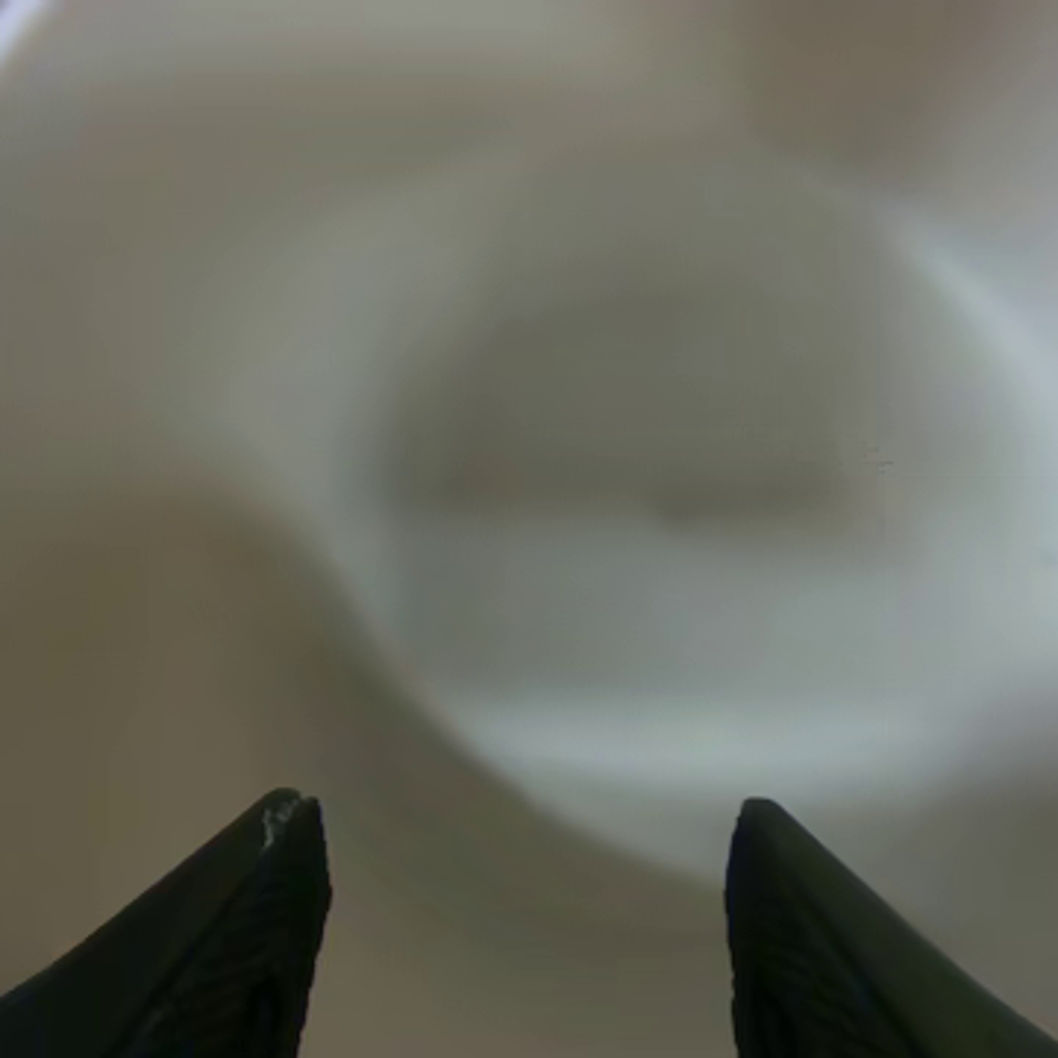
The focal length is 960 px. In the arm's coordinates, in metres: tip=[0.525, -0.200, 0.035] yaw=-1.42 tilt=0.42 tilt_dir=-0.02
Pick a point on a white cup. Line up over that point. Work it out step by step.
White cup: at (539, 424)
Where the gripper would land: (492, 764)
Offset right in the picture ≈ 0.006 m
Offset up in the picture ≈ 0.048 m
Picture right, in the arm's axes = (cos(yaw), sin(yaw)) = (cos(-1.42), sin(-1.42)) = (0.150, -0.989)
Picture up, in the arm's axes = (-sin(yaw), cos(yaw)) = (0.989, 0.150)
Move = offset right * picture right + offset up * picture up = 0.006 * (0.150, -0.989) + 0.048 * (0.989, 0.150) = (0.048, 0.001) m
New position = tip + move = (0.525, -0.200) + (0.048, 0.001) = (0.573, -0.199) m
Length of the move = sqrt(0.048^2 + 0.001^2) = 0.048 m
Lined up before moving (within 0.02 m)? 0.048 >= 0.02, so no
